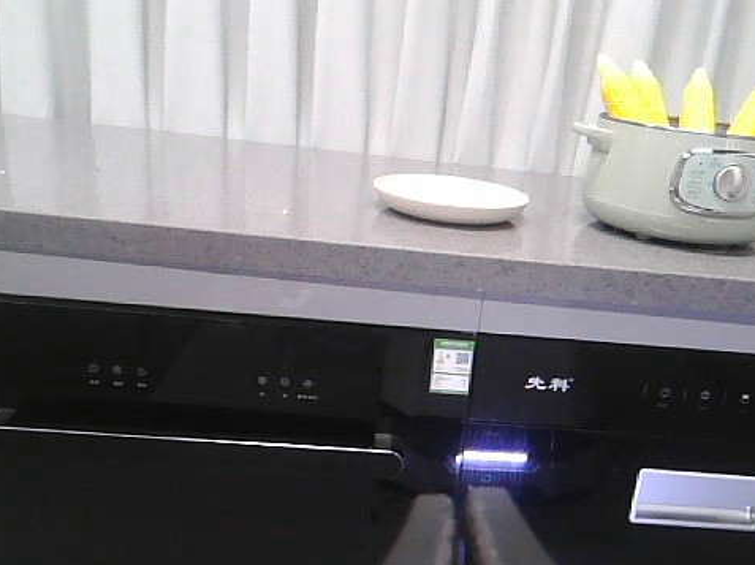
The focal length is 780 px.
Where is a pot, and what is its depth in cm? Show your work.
Pixel: (668, 182)
Edge pixels: (680, 242), (690, 131)
Span in pixels = √((690 - 680)² + (242 - 131)²) = 111 px
Real span ≈ 12.6 cm
Distance = focal length × real span / span in pixels = 780 × 12.6 / 111 = 88.5 cm
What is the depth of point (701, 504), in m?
0.966
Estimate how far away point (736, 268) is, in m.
0.889
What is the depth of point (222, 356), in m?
0.855
